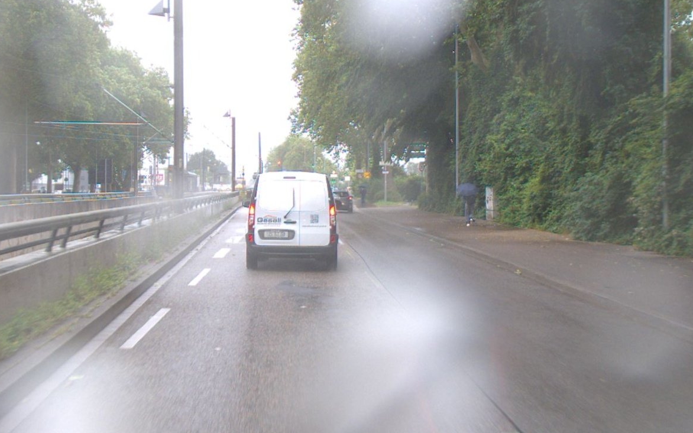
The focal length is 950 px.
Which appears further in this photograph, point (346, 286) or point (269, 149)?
point (269, 149)

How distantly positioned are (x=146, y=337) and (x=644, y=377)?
4758 millimetres

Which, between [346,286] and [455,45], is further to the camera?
[455,45]

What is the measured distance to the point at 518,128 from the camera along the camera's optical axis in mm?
38179

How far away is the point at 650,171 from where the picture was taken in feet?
81.5

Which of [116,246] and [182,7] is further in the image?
[182,7]

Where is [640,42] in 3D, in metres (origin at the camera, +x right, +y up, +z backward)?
(8.33, 4.70, -27.44)

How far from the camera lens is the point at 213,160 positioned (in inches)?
661

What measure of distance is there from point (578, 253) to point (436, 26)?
31.7 metres

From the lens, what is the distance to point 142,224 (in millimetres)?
18453

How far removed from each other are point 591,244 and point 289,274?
10229mm

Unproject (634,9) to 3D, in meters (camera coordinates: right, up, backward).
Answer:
(8.14, 5.60, -27.33)

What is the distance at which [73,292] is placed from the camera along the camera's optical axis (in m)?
10.7

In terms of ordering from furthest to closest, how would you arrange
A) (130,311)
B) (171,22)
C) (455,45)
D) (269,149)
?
1. (455,45)
2. (171,22)
3. (269,149)
4. (130,311)

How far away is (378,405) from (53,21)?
6714cm

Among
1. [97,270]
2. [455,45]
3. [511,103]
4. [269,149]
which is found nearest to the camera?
[97,270]

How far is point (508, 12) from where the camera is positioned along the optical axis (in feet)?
96.3

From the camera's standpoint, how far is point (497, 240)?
26.6m

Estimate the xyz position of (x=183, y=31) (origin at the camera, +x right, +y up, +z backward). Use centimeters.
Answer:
(-473, 513, -2733)

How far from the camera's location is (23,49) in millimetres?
70461

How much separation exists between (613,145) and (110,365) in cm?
2151

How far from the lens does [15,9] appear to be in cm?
6696

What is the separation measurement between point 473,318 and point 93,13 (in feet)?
225
